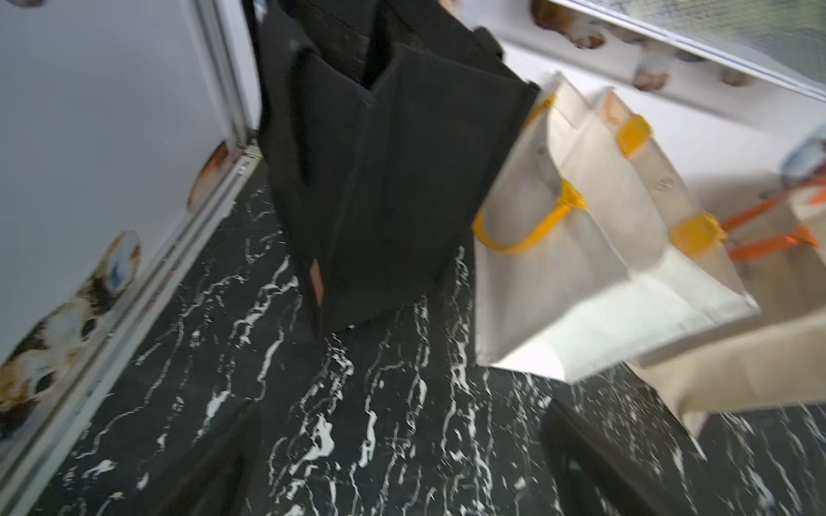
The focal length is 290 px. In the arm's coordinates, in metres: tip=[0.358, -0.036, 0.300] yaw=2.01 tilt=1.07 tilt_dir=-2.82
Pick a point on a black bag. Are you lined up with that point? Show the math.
Black bag: pixel (397, 106)
Where the gripper would land, going straight down: (347, 445)
Offset right in the image ≈ -0.001 m
Offset up in the image ≈ 0.204 m
Image right, in the arm's axes = (cos(yaw), sin(yaw)) = (cos(2.01), sin(2.01)) = (-0.425, 0.905)
Image up, in the arm's axes = (-sin(yaw), cos(yaw)) = (-0.905, -0.425)
Move = offset right × image right + offset up × image up = -0.001 × (-0.425, 0.905) + 0.204 × (-0.905, -0.425) = (-0.184, -0.088) m
New position = tip + move = (0.358, -0.036) + (-0.184, -0.088) = (0.174, -0.124) m
Distance to move = √((-0.184)² + (-0.088)²) = 0.204 m
Lined up (within 0.02 m)? 0.204 ≥ 0.02, so no
